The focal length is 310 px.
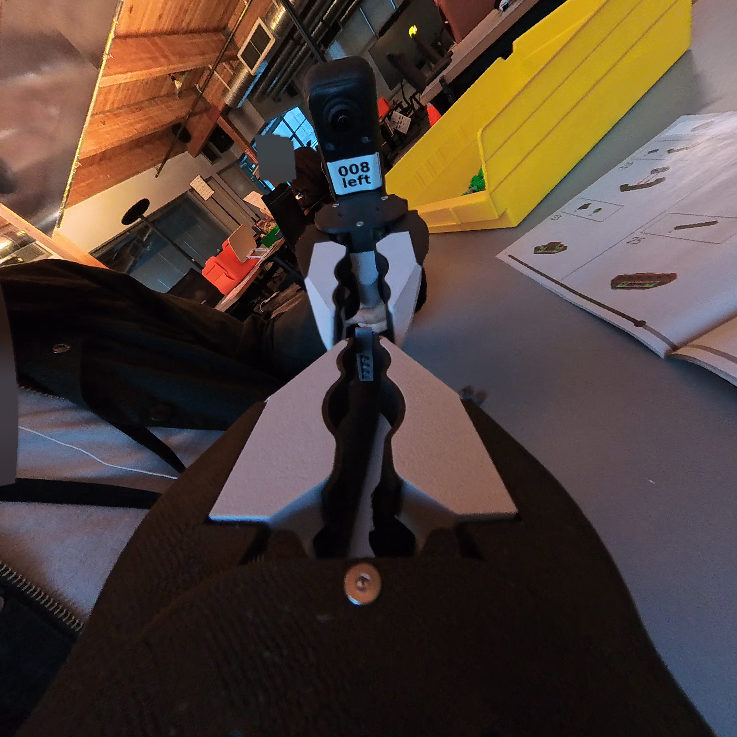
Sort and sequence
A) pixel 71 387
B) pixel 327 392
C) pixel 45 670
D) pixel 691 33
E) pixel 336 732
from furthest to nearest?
pixel 691 33
pixel 71 387
pixel 45 670
pixel 327 392
pixel 336 732

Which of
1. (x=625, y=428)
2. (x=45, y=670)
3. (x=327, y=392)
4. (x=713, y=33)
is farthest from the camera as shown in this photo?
(x=713, y=33)

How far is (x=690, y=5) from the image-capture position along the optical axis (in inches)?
11.89

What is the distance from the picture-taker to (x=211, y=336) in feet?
1.296

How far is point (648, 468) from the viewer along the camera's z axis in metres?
0.134

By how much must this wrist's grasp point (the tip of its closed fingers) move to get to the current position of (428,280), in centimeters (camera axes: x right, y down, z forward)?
(7.7, -9.7, 23.1)

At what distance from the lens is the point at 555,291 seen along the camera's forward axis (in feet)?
0.767

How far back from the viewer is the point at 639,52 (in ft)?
0.985

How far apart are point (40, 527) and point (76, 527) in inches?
0.76

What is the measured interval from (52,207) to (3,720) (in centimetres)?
527.4

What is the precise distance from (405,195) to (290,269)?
223.5 cm

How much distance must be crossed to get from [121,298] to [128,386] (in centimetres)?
12.0

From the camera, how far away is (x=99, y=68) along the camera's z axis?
280.8 centimetres

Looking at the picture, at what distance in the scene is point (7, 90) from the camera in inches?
101.04

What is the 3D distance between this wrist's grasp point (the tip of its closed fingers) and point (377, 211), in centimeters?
13.6

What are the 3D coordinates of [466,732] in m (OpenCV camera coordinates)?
(0.012, 0.044, 0.037)

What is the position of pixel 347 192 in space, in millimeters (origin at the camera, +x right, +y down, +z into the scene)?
(-17, -144, 254)

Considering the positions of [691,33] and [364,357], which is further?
[691,33]

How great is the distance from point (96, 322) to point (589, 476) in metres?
0.419

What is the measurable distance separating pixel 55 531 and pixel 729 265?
44.5 cm

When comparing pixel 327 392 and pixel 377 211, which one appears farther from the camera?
pixel 377 211

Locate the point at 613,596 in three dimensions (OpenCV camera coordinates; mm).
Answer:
(41, 38, 52)

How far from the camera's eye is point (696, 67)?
298 millimetres

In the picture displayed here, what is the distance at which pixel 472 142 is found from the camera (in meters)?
0.464

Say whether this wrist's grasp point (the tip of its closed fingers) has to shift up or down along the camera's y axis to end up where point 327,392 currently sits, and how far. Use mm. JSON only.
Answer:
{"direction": "down", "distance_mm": 21}

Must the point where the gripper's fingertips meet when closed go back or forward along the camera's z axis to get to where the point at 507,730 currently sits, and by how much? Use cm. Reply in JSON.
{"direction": "back", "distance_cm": 11.6}
